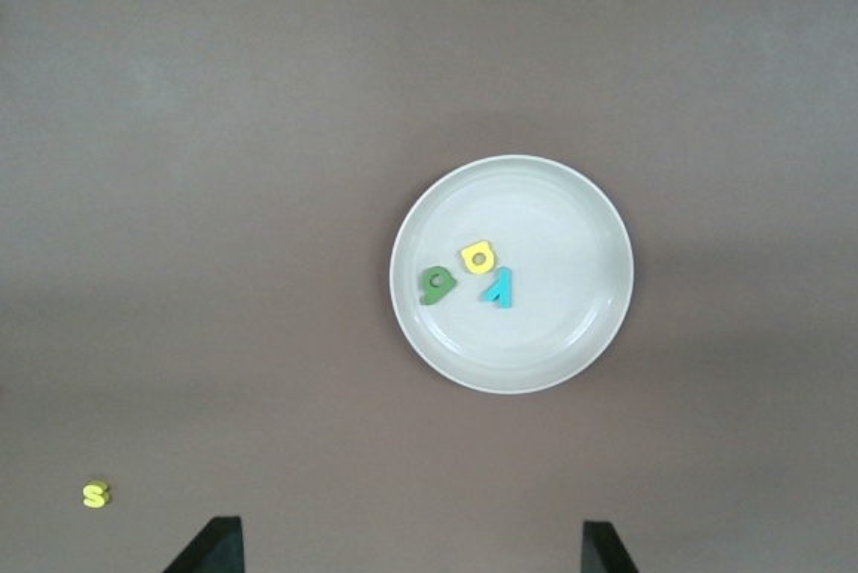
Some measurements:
How far away along the pointing direction is the beige plate at column 573, row 323 from the gripper fingertips? Roughly is fine. Say it as you would aloud.

Thirty-four centimetres

What lateral offset separates the beige plate at column 573, row 323 from the gripper's fingertips? Roughly is fine. Say it as you would aloud.

Right: twelve centimetres

How much should the hand move up or down, in its own frame, to line up with the beige plate at column 573, row 323? Roughly is fine. Say it as you would aloud.

Up: two centimetres

